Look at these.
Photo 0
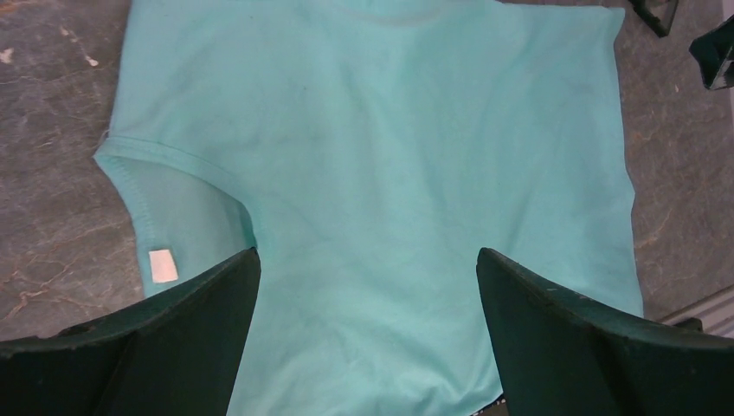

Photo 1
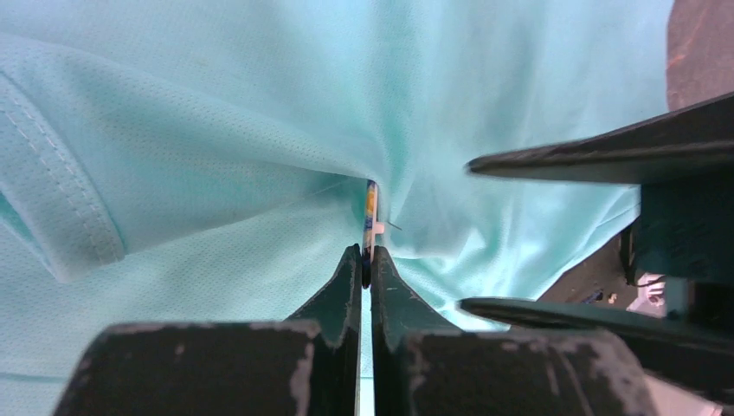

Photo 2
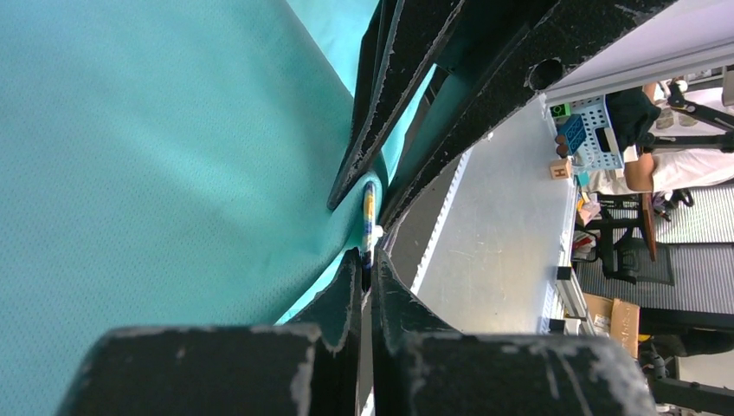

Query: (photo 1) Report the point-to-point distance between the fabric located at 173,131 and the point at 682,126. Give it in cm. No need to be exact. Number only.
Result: 16
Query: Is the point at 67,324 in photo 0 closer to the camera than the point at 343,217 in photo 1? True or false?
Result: False
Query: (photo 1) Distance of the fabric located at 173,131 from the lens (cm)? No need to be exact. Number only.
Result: 13
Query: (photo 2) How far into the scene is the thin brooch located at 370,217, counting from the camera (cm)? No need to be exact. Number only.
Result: 13
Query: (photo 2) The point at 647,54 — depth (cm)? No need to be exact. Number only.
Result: 63
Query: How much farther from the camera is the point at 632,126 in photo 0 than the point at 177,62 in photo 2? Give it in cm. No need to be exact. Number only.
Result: 34
